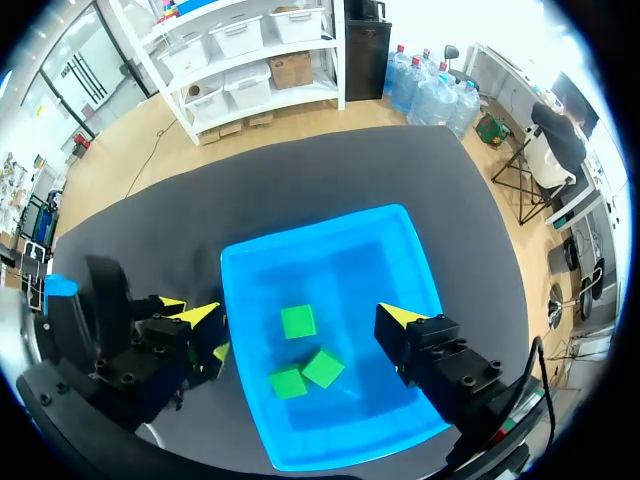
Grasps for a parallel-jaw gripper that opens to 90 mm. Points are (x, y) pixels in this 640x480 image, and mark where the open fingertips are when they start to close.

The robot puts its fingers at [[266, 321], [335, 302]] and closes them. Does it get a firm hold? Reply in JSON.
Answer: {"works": false, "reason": "blocked"}

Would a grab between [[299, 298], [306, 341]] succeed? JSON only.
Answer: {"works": true}

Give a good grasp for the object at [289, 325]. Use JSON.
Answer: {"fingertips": [[279, 323], [325, 315]]}

